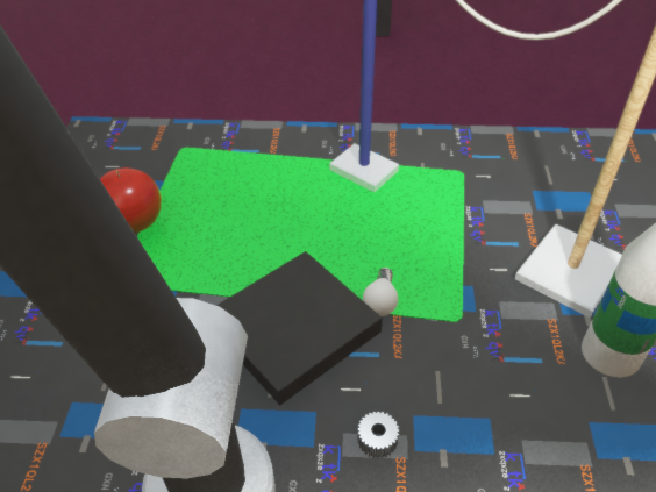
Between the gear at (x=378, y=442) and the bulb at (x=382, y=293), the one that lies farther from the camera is the bulb.
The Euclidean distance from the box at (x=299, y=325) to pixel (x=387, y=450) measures 16 centimeters.
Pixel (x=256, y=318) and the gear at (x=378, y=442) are 18 centimeters apart.
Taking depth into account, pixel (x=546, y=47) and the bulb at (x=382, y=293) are 200 centimeters apart.
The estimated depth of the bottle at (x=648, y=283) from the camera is 56 centimeters.
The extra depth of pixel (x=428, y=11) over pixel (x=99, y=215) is 225 centimeters.
